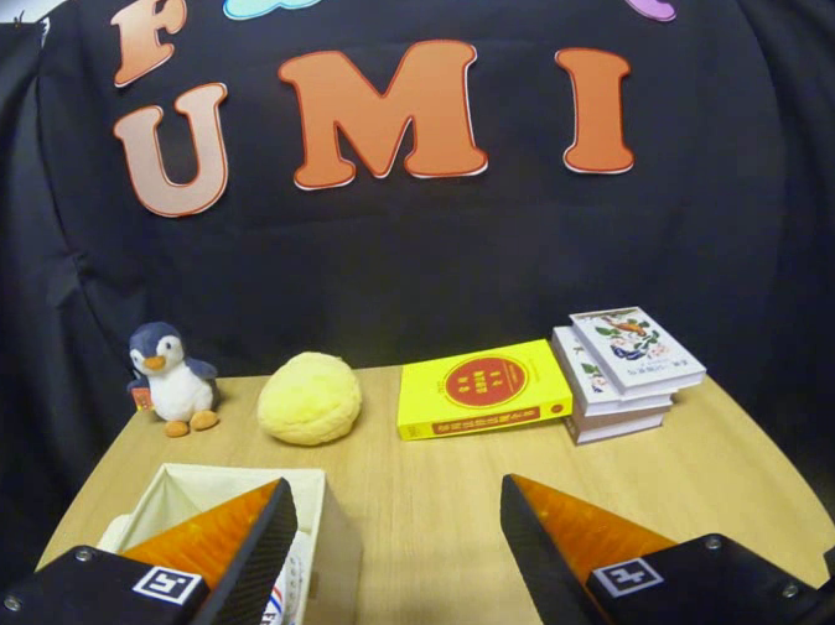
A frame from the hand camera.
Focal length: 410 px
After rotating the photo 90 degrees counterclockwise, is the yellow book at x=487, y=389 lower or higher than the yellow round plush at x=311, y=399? Higher
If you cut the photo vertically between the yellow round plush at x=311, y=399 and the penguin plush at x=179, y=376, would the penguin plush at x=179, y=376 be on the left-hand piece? Yes
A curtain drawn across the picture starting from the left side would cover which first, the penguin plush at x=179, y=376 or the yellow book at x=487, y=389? The penguin plush
